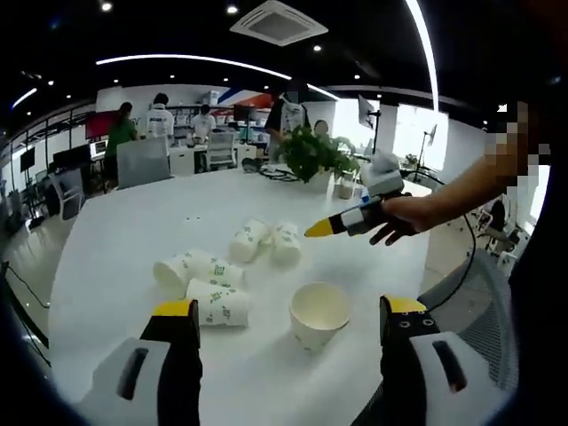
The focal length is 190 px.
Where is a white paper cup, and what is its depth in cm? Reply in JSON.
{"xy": [243, 248], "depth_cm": 36.1}
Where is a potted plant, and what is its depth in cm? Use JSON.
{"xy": [312, 155], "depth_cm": 74.4}
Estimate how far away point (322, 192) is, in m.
0.903
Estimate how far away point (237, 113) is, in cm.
354.6
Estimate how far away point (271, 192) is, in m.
0.823
